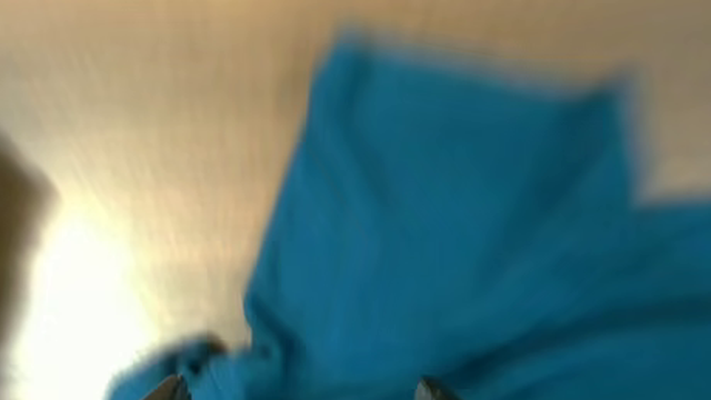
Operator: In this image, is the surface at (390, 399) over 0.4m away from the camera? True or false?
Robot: False.
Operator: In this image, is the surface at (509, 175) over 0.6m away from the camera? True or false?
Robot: False.
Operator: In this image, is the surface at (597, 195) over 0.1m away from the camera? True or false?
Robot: True.
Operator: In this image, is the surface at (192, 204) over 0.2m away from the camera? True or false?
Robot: True.
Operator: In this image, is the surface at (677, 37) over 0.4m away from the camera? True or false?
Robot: False.
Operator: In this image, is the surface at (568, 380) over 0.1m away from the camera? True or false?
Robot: True.
